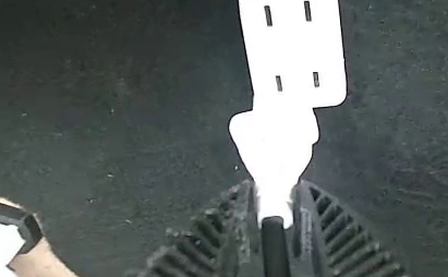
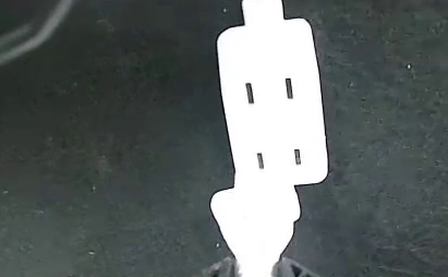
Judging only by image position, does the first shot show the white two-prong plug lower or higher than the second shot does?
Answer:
higher
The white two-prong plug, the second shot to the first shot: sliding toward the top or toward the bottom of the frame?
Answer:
toward the top
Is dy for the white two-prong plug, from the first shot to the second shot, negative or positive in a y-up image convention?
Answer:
negative
